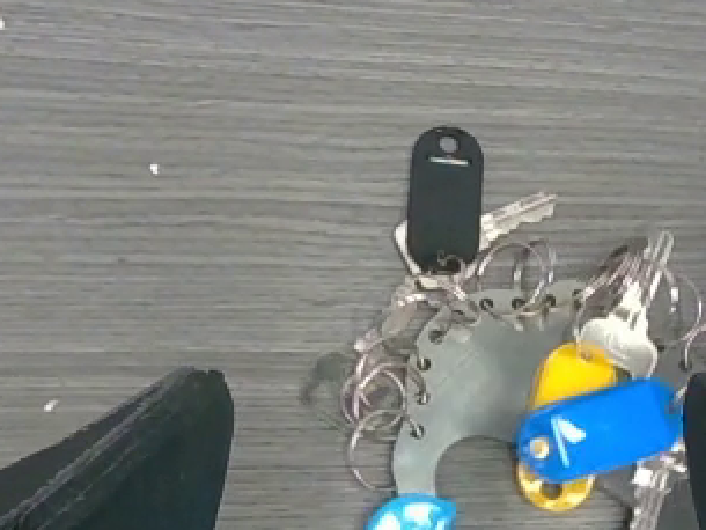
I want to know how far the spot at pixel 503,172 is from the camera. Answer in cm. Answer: 28.0cm
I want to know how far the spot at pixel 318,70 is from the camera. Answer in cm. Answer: 28.6cm
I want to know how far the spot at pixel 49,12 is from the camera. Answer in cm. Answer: 28.6cm
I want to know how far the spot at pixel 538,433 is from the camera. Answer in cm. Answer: 24.2cm
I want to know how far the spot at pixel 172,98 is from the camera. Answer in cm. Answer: 28.0cm
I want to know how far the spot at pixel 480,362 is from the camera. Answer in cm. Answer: 26.1cm
